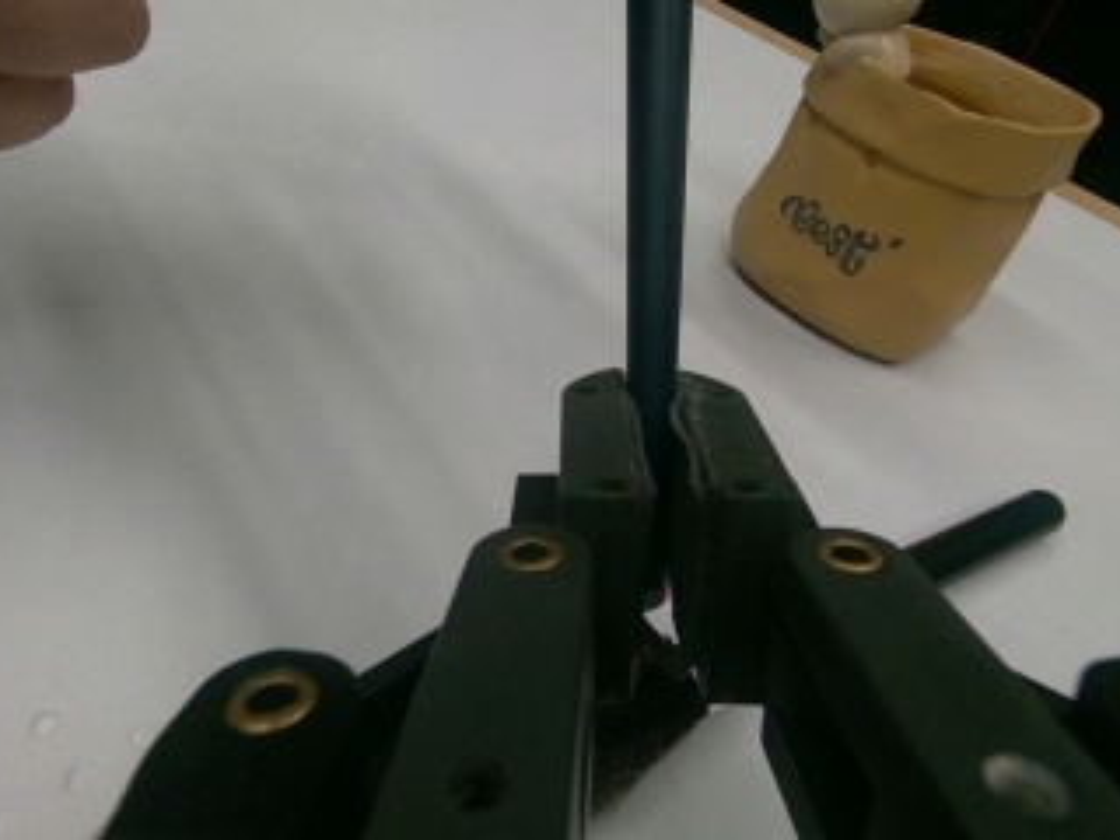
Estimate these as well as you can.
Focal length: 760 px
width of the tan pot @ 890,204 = 7 cm
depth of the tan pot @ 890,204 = 21 cm
